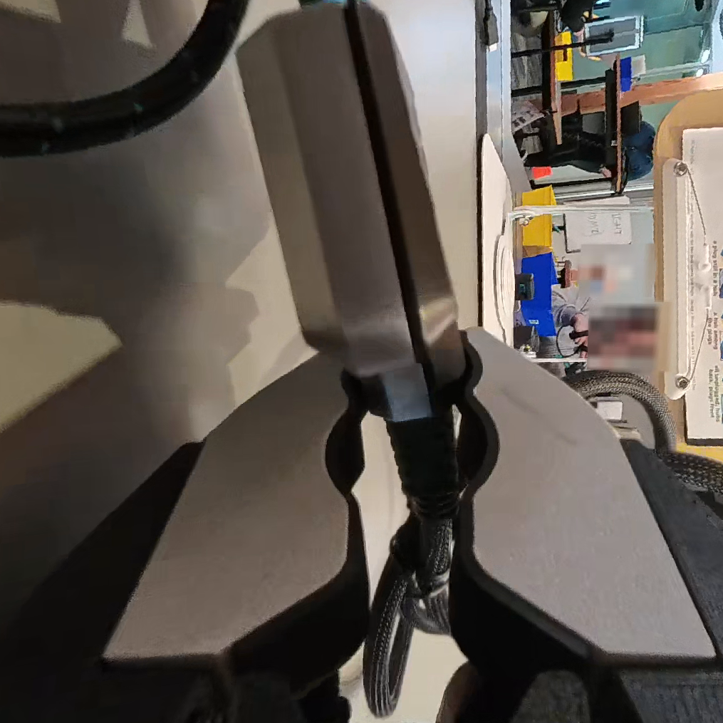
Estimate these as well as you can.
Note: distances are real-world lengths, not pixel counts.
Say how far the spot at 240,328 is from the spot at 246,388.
0.6 inches
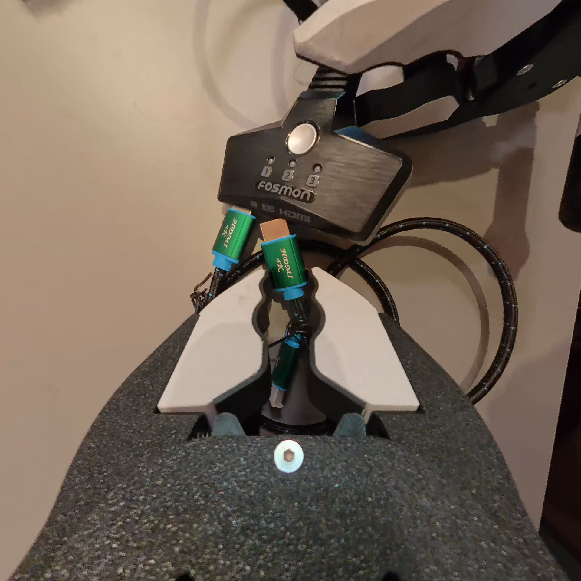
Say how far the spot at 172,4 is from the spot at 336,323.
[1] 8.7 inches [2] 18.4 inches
[1]
